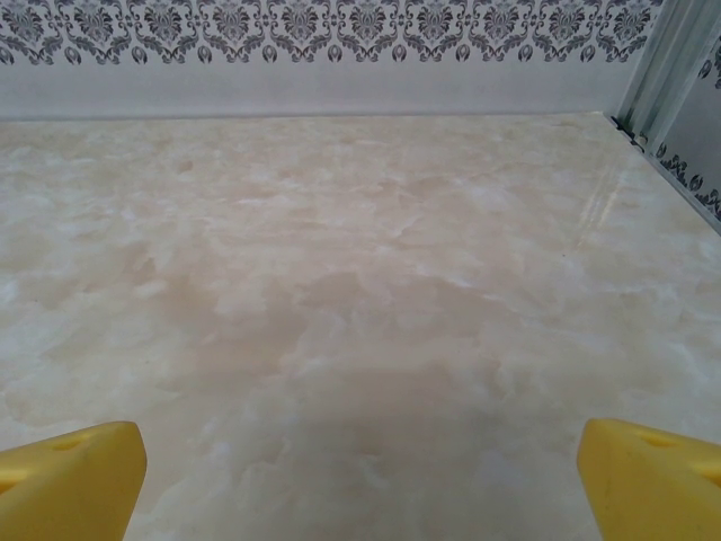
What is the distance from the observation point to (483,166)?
34.7 cm

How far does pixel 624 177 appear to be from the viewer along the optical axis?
338mm

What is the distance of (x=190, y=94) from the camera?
0.420 m

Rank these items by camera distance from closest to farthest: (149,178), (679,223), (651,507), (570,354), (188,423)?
(651,507), (188,423), (570,354), (679,223), (149,178)

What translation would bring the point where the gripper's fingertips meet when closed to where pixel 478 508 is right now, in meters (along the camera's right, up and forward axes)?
(0.045, -0.055, 0.076)

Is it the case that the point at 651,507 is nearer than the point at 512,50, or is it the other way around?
the point at 651,507

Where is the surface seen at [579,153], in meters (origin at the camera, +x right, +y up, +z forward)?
(0.181, 0.100, 0.363)

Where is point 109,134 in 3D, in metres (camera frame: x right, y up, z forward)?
(-0.217, 0.122, 0.380)

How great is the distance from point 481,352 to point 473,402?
0.029 m

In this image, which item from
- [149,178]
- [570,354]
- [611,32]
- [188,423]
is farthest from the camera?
[611,32]

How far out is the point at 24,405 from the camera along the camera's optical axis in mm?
198

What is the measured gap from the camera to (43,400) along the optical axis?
0.200 meters

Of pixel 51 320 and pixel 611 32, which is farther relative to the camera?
pixel 611 32

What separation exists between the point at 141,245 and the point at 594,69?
1.419 feet

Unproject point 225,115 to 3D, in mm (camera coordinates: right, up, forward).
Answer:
(-131, 156, 430)

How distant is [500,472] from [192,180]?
0.279 meters

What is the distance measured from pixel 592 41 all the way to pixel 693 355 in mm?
323

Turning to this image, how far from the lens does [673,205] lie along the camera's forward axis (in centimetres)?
31.3

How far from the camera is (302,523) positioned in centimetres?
16.5

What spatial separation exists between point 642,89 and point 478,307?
342mm

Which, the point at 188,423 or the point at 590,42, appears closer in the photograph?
the point at 188,423

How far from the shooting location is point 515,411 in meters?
0.199

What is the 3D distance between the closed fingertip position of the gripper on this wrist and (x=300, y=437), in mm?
105

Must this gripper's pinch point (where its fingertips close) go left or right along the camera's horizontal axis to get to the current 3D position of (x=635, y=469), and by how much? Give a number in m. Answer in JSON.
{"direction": "right", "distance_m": 0.047}

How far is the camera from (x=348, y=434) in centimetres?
19.0

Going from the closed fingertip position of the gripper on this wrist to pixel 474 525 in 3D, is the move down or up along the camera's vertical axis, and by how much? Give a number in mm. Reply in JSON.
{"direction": "down", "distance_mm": 59}

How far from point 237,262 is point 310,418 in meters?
0.114
